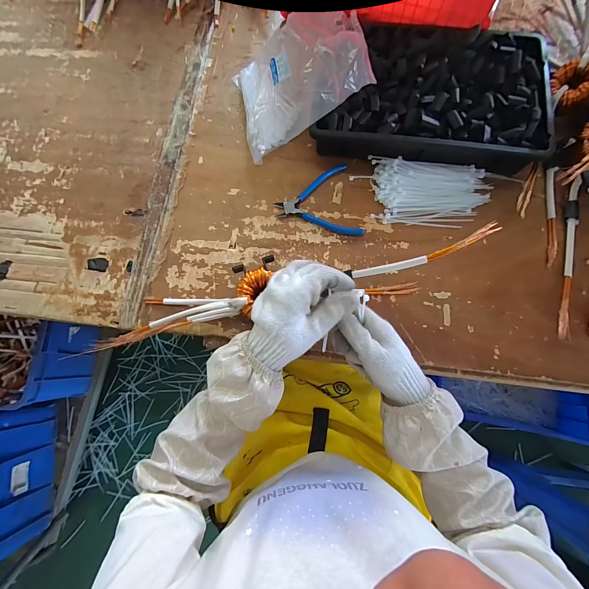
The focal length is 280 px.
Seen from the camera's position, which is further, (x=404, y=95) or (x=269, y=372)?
(x=404, y=95)

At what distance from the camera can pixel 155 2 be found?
1.941 ft

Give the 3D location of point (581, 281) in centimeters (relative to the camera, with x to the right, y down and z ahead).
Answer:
(44.6, -2.0, 43.2)

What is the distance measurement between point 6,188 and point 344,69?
1.984 feet

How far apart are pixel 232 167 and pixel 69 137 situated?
1.044 ft

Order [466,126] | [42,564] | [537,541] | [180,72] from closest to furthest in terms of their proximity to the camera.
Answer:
[537,541], [466,126], [180,72], [42,564]

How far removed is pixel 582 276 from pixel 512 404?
815mm

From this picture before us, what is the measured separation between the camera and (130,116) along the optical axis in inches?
20.66

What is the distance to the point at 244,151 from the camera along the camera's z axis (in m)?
0.501

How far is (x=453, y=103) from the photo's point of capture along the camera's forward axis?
451 mm

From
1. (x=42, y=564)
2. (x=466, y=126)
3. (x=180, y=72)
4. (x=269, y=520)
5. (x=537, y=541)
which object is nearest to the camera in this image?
(x=269, y=520)

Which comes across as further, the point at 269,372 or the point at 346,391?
the point at 346,391

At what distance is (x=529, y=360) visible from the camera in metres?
0.402

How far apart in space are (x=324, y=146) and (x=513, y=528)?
1.813 ft

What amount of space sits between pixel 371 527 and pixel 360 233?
0.373 meters

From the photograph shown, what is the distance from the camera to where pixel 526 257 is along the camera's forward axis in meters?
0.439

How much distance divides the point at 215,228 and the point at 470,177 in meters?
0.430

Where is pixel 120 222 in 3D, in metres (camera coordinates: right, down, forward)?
(-0.293, -0.122, 0.468)

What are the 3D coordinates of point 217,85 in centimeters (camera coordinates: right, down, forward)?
(-14.9, -40.8, 54.2)

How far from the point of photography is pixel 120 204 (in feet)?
1.568

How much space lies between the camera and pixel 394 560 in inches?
8.38

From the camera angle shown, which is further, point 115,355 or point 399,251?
point 115,355

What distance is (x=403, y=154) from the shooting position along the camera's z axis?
1.497 feet
